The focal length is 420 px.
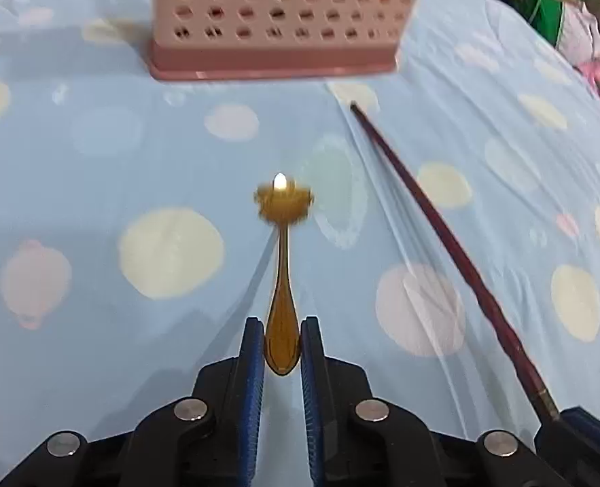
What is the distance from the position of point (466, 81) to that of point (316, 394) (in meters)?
0.311

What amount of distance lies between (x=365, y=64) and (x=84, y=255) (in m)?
0.230

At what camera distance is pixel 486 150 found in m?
0.263

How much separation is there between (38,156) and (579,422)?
285mm

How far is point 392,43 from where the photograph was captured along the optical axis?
11.03 inches

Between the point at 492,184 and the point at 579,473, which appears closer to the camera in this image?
the point at 579,473

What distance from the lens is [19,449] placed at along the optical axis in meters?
0.116

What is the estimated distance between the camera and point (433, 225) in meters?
0.213

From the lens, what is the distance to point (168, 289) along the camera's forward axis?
0.550ft

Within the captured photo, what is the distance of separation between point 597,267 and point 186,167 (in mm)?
259

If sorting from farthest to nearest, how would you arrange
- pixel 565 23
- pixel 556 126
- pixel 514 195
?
1. pixel 565 23
2. pixel 556 126
3. pixel 514 195

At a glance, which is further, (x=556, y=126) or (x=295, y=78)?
(x=556, y=126)

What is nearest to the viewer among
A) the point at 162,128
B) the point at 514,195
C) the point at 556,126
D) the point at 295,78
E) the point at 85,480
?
the point at 85,480

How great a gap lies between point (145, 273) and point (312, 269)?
7.3cm

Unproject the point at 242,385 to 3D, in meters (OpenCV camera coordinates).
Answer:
(-0.013, 0.034, 0.094)

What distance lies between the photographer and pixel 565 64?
0.415m

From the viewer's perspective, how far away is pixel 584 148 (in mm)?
301

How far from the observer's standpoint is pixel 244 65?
0.820 ft

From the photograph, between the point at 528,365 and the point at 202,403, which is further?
the point at 528,365

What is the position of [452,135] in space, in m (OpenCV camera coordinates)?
(0.104, -0.072, 0.264)

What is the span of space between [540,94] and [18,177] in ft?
1.407

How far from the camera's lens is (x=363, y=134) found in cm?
24.5

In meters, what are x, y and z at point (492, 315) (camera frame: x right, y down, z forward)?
(0.092, 0.035, 0.183)
